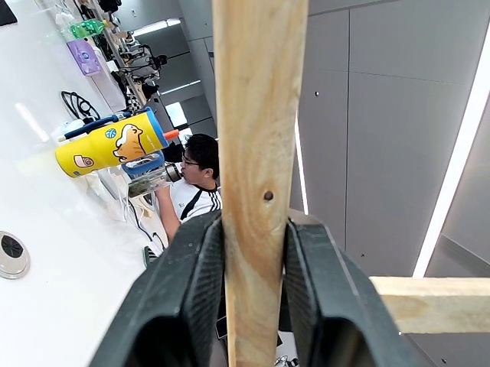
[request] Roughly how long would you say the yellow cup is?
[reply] 21.2 cm
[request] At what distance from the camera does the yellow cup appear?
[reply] 48.4 cm
